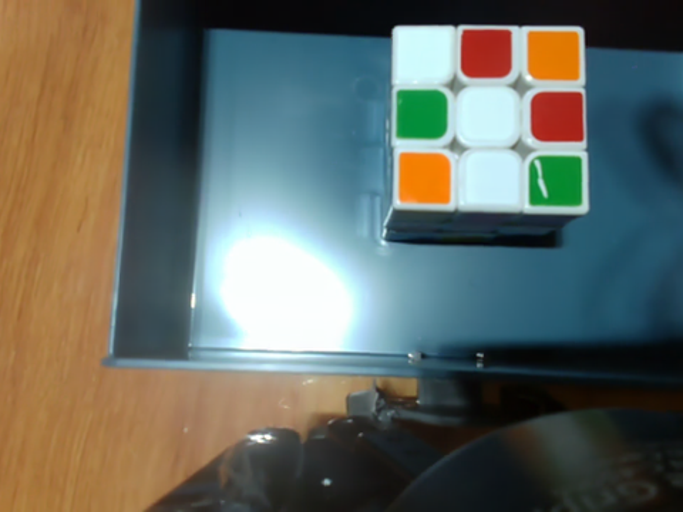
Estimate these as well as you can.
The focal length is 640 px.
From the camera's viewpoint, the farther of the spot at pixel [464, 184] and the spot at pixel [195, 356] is the spot at pixel [195, 356].
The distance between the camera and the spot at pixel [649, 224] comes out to 24.7 cm.
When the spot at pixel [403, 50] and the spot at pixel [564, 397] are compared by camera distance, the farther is the spot at pixel [564, 397].
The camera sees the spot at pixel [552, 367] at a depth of 24.1 cm.
